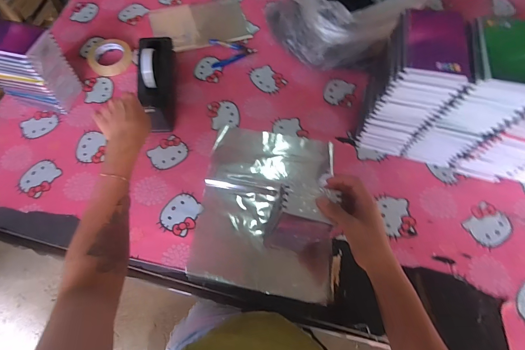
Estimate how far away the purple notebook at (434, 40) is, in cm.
43.9
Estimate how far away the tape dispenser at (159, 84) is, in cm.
66.0
